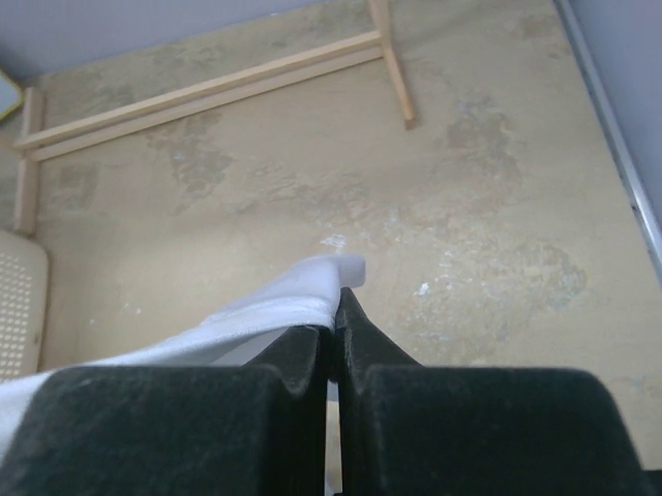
Input: dist pixel (608, 194) to pixel (150, 93), in mm? Tell me briefly.
Output: Between pixel (608, 194) and pixel (150, 93), the distance is 687 millimeters.
Input: between pixel (90, 147) and pixel (608, 194) which is further from camera
Tell me briefly.
Output: Comparing how far pixel (90, 147) and pixel (608, 194) are from the camera, the farther is pixel (90, 147).
Input: Hey, which is nearer the camera, pixel (150, 93) or pixel (533, 54)? Tell me briefly.
Output: Of the two, pixel (150, 93) and pixel (533, 54), the one nearest the camera is pixel (533, 54).
Input: Say the depth of pixel (514, 163). Measure in mm. Tell me briefly.
Output: Pixel (514, 163) is at a depth of 507 millimeters.
Input: Could you estimate how far pixel (58, 211) is from the camera, in mm? Tell me briefly.
Output: The z-distance from the camera to pixel (58, 211) is 623 millimeters.
Input: how far pixel (286, 63) from pixel (90, 147)
Measure in mm. Tell me briefly.
Output: The segment joining pixel (286, 63) and pixel (90, 147) has a length of 348 millimeters.
Input: Depth of pixel (286, 63) from the viewer, in mm? Tell me briefly.
Output: The camera sees pixel (286, 63) at a depth of 580 millimeters.
